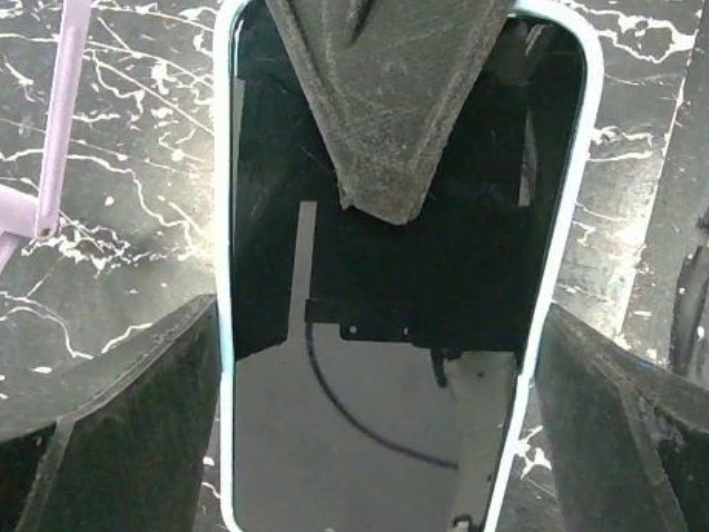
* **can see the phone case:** yes
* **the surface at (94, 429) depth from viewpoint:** 0.08 meters
